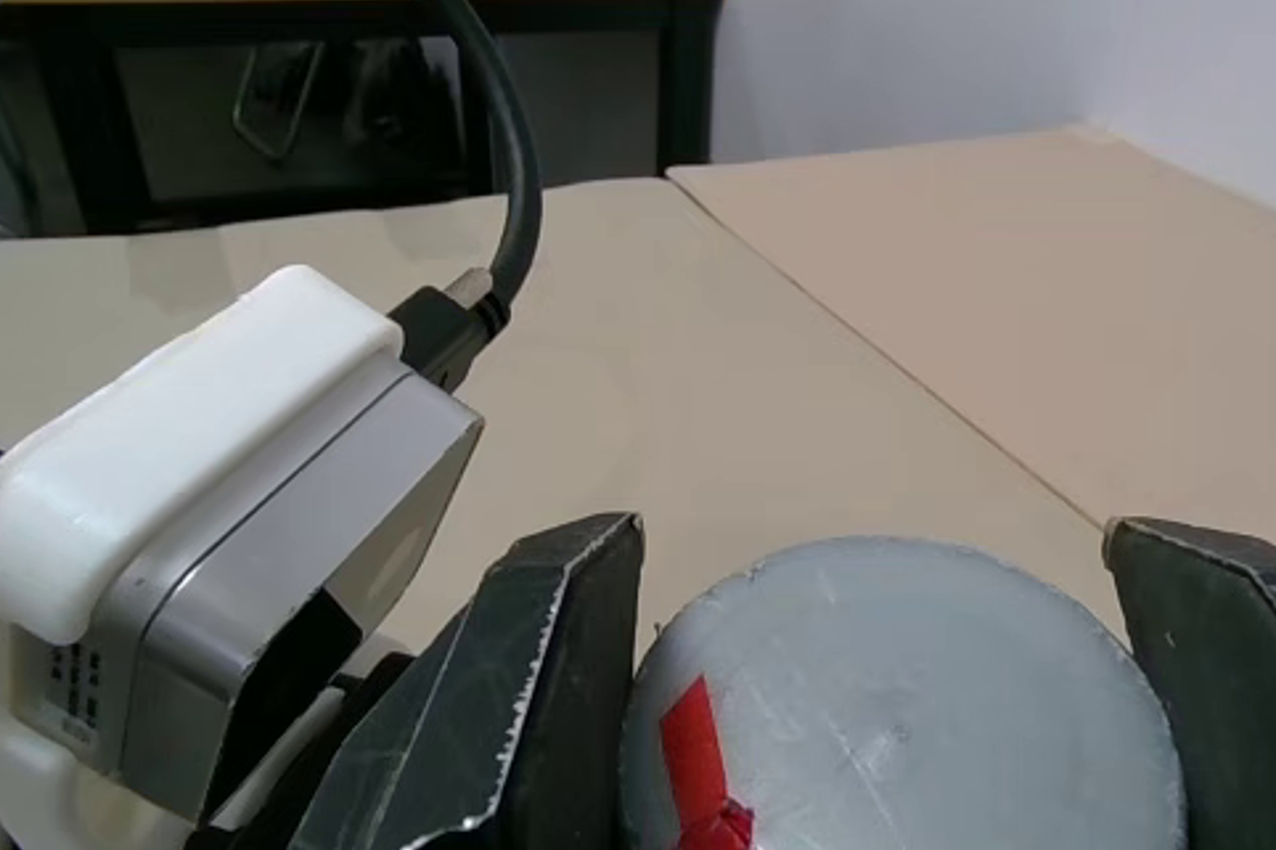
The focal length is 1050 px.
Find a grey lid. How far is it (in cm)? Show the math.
Location: (946, 748)
Endpoints: (622, 774), (1178, 784)
Size in the image = sqrt((1178 - 622)^2 + (784 - 774)^2) = 556 px
Physical size ≈ 4.2 cm
Distance from the camera = focal length * physical size / size in the image = 1050 * 4.2 / 556 = 7.9 cm
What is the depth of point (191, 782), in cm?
10.0
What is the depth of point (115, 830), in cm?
11.1
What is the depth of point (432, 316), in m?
0.13
